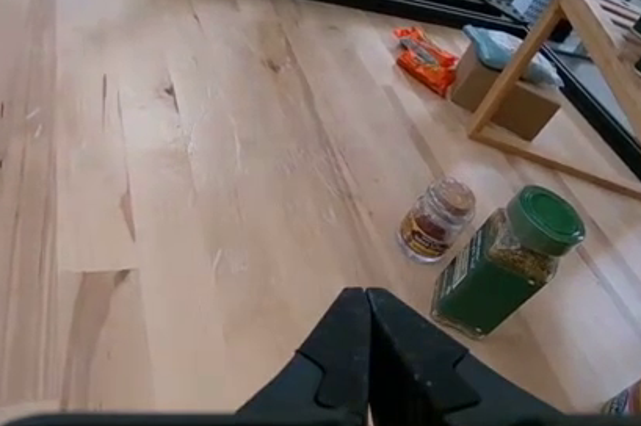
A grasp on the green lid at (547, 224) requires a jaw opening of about 42 millimeters.
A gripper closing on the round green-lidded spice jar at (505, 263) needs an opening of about 50 millimeters.
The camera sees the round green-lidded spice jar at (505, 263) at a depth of 302 millimeters.
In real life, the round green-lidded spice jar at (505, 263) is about 110 millimeters long.
